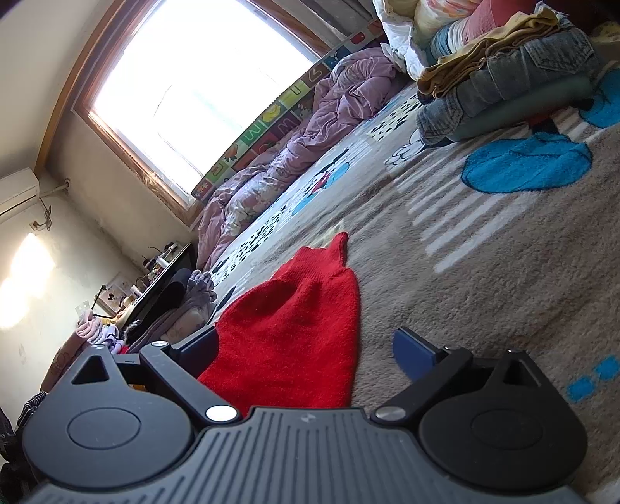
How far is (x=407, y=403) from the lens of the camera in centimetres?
6.0

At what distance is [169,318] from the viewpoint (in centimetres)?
54.7

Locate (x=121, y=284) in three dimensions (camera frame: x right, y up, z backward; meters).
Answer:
(-1.545, -0.199, -2.058)

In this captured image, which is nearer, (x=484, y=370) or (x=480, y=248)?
(x=484, y=370)

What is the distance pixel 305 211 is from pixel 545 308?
51.1cm

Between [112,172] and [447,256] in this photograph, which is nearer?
[447,256]

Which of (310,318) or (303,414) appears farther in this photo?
(310,318)

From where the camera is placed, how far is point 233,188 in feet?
5.346

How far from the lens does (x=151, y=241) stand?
213.2 cm

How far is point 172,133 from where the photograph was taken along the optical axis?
5.746 ft

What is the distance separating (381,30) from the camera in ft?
4.025

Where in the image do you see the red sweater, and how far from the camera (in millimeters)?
(295, 333), 209 millimeters

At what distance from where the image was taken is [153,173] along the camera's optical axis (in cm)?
187.7

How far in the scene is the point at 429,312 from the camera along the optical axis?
0.470ft

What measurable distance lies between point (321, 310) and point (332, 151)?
1.045 m

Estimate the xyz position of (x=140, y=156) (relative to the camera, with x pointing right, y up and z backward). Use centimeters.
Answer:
(-126.4, 79.8, -183.9)

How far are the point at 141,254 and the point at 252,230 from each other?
1585 mm
